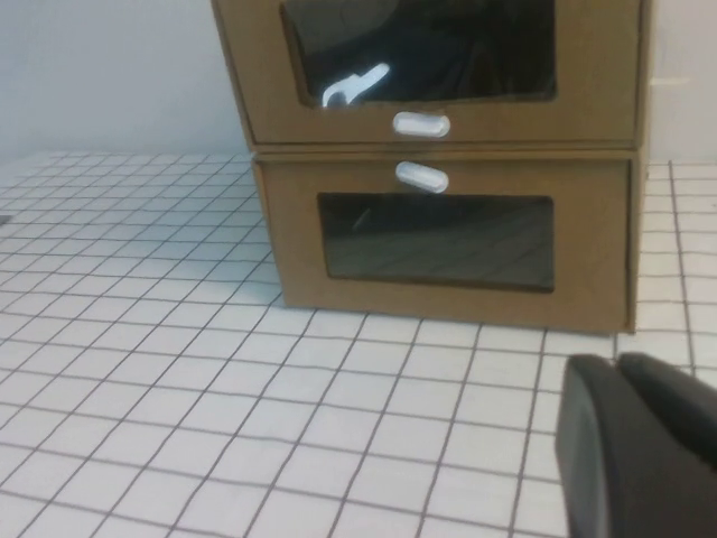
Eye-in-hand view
Question: Say the depth of the spot at <46, 270>. Use centimeters.
Answer: 73.6 cm.

Question: The spot at <283, 295> or the spot at <696, 368>: which one is farther away from the camera?
Answer: The spot at <283, 295>.

Question: quick q: the spot at <48, 163> farther from cam than the spot at <542, 156>?
Answer: Yep.

Question: Guess how far the spot at <452, 246> is from the lens. Use centimeters.
Answer: 50.3 cm.

Question: Please estimate how far the spot at <255, 156> lies from the spot at <452, 246>. Use centimeters.
Answer: 16.5 cm.

Question: Using depth, how far is the spot at <542, 156> from the spot at <46, 270>, in centimeters?
Answer: 54.5 cm.

Question: Find the distance between the spot at <255, 156> and the camera. Use centimeters.
Answer: 52.1 cm.

